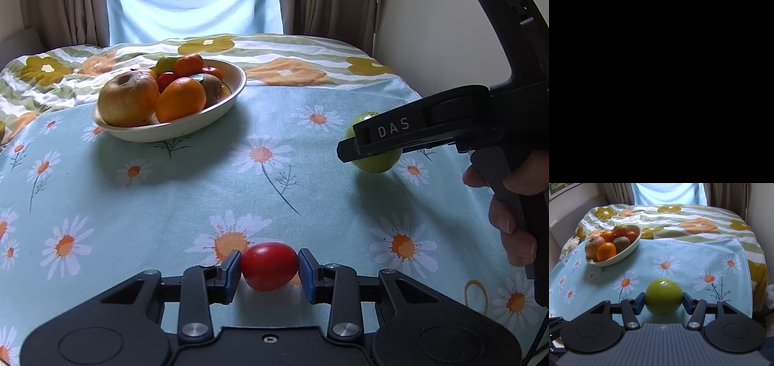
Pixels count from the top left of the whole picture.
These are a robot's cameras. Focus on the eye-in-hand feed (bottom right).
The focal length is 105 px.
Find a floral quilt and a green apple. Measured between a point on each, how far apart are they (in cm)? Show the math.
Floral quilt: at (689, 219), depth ≈ 76.3 cm
Green apple: at (663, 297), depth ≈ 11.4 cm
Gap across the image ≈ 48.3 cm
Depth gap = 76.3 − 11.4 = 64.9 cm
Total distance = √(gap across the image² + depth gap²) = √(48.3² + 64.9²) = 80.9 cm
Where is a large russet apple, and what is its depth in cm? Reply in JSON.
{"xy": [593, 247], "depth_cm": 24.1}
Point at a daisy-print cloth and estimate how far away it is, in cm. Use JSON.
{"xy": [689, 256], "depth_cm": 24.0}
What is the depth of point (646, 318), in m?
0.162
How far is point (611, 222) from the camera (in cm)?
103.0
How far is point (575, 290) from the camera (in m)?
0.227
